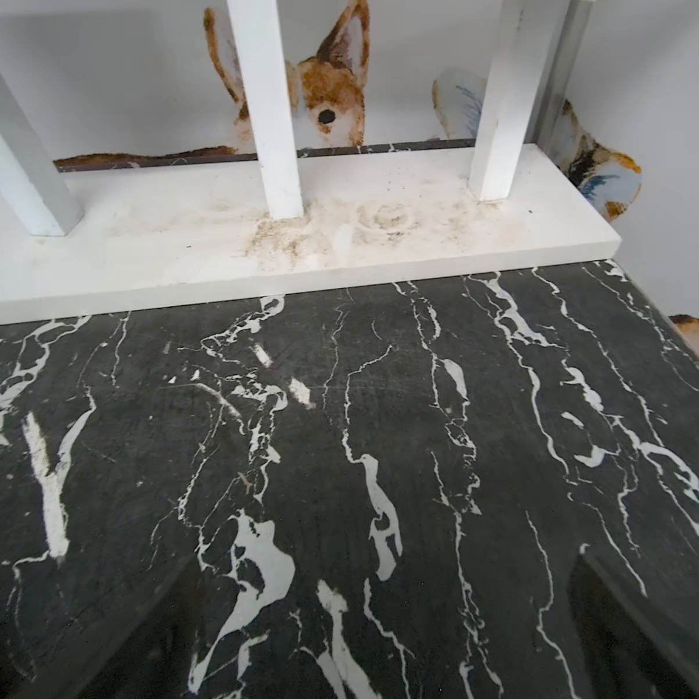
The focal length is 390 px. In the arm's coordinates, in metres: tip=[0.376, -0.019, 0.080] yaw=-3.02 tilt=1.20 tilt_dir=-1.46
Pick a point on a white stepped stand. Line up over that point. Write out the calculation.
White stepped stand: at (185, 234)
Spot straight below the gripper: (387, 631)
Error right in the image ≈ -0.142 m
Error up in the image ≈ 0.210 m
Image right, in the arm's axes = (cos(yaw), sin(yaw)) = (cos(-3.02), sin(-3.02)) = (-0.993, -0.121)
Image up, in the arm's axes = (-sin(yaw), cos(yaw)) = (0.121, -0.993)
Move = error right * image right + error up * image up = -0.142 * (-0.993, -0.121) + 0.210 * (0.121, -0.993) = (0.166, -0.191) m
Goal = tip + move = (0.376, -0.019) + (0.166, -0.191) = (0.542, -0.210) m
Distance to move = sqrt(0.166^2 + (-0.191)^2) = 0.253 m
Lined up to begin with (within 0.02 m)? 0.253 >= 0.02, so no
